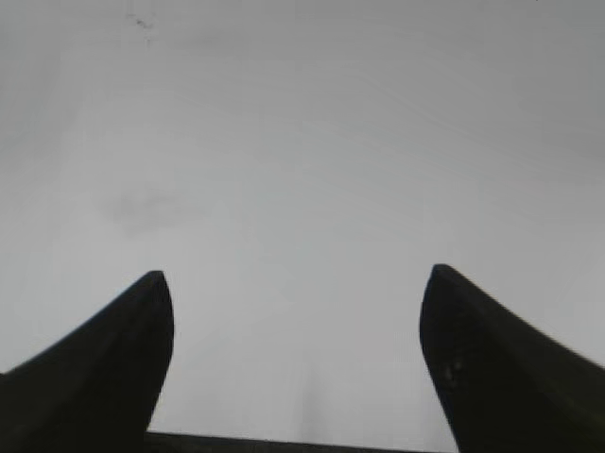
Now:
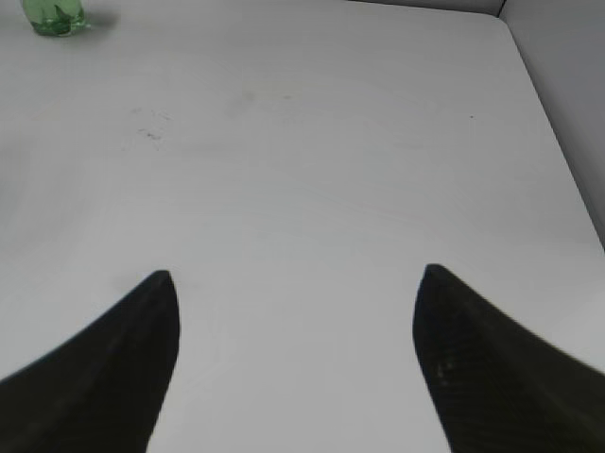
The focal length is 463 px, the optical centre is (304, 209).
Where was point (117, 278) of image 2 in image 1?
[113, 193]
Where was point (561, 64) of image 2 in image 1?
out of view
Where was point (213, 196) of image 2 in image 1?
[218, 97]
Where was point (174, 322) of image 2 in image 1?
on the gripper
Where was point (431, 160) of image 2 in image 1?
[477, 58]
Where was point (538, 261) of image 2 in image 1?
[585, 189]
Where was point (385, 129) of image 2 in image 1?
[425, 14]
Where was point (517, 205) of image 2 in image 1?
[572, 119]
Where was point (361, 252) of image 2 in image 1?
[386, 172]
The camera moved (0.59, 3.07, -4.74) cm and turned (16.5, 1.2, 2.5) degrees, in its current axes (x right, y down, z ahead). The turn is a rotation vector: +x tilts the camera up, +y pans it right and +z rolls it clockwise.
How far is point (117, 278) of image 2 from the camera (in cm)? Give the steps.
Match in image 1: (113, 193)
Lens distortion: small
Without the rotation = (113, 193) rotated by (-16.5, -1.2, -2.5) degrees = (97, 339)
Shift in y = 339 - 278 = 61 px
Pixels from centre = 339 - 209 = 130 px
Depth = (focal length × move down - pixels from centre × move ahead) / shift = (463 × 3.07 - 130 × (-4.74)) / 61 = (1421.41 - (-616.2)) / 61 = 2037.61 / 61 = 33.4 cm
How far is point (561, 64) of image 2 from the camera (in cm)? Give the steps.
Match in image 1: out of view, so can't triangulate
Estimated depth ≈ 50.0 cm
